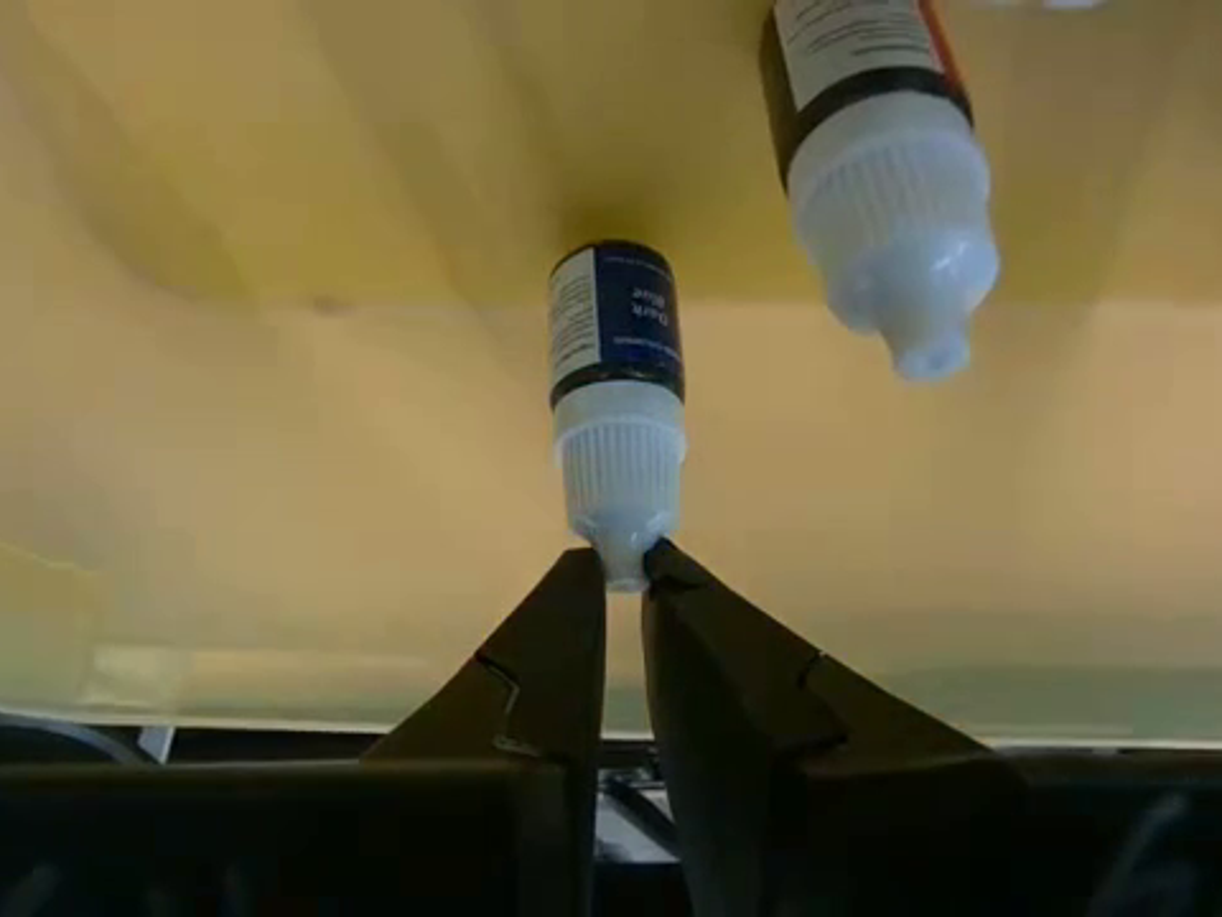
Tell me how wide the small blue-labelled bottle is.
Around 0.017 m.
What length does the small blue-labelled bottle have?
Around 0.047 m.
